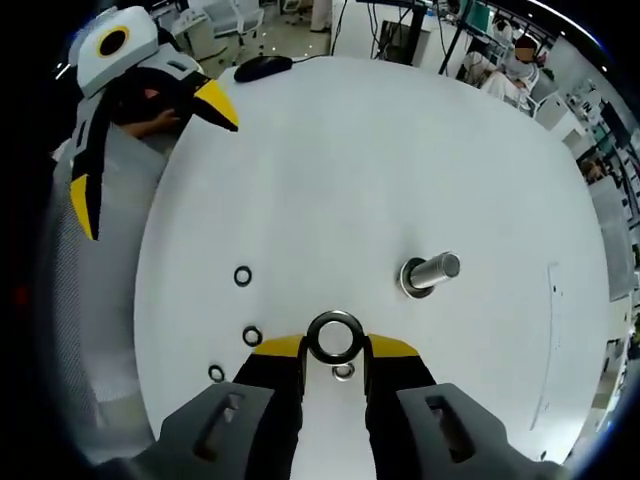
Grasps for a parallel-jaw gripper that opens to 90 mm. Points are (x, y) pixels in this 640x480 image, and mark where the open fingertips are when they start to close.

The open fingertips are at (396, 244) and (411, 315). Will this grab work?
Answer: No

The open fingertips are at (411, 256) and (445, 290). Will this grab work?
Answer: Yes

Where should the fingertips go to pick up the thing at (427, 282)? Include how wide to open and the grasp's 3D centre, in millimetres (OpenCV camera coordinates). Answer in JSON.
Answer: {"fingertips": [[419, 241], [438, 304]], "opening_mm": 51, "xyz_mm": [77, 22, 146]}

